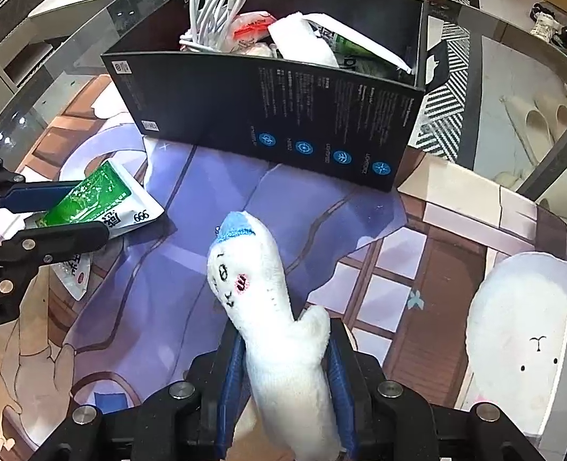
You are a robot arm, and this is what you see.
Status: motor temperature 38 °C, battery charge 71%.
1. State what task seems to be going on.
The robot seems to be picking up a plush toy, perhaps to put it in the open box.
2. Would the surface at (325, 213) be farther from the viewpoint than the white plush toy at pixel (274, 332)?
yes
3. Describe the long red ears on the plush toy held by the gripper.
The plush toy has no long red ears; it is white with a blue patch on top of its head.
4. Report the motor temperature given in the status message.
38 °C
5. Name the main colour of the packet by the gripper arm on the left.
Green and silver
